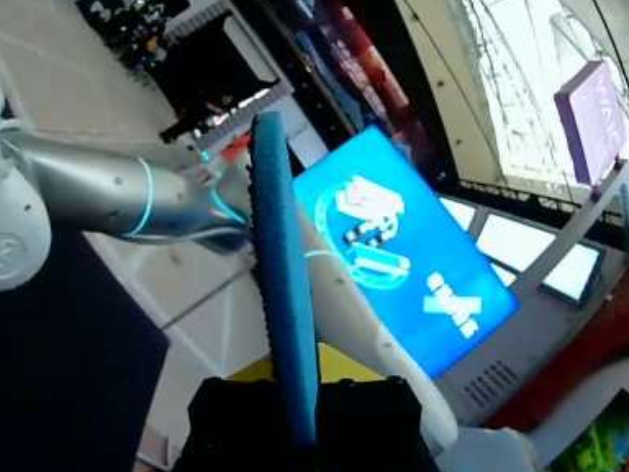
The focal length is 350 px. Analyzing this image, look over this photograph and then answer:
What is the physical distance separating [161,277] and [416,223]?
2372 mm

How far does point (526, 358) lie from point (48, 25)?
20.338 feet

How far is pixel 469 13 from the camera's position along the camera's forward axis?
210.42 inches

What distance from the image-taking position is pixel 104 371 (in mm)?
618

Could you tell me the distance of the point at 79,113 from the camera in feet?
9.575

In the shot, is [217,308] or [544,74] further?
[544,74]

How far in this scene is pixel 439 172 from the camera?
7.568 m

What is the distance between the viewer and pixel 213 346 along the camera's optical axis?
298.1 centimetres

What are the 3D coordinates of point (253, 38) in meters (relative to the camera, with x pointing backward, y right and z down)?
(-6.853, -1.392, -4.448)

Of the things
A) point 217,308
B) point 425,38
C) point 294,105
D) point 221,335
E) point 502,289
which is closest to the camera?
point 502,289

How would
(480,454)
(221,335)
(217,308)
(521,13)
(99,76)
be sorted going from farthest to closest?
(521,13), (99,76), (217,308), (221,335), (480,454)

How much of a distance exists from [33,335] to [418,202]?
140.4cm

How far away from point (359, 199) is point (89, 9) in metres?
6.858

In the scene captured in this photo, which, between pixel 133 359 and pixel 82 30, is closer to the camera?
pixel 133 359

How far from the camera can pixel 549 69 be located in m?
4.745

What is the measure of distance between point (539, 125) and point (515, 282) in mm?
4908

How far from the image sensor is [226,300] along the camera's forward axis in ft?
13.417

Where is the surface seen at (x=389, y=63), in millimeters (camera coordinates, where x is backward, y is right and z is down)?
(-6905, 1679, -3817)

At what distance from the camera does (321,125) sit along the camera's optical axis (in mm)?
7896

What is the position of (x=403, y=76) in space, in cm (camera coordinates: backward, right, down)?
(-699.4, 201.9, -354.5)

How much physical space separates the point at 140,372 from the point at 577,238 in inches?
89.48

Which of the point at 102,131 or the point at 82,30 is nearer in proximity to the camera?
the point at 102,131

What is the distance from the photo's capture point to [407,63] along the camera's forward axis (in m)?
6.811
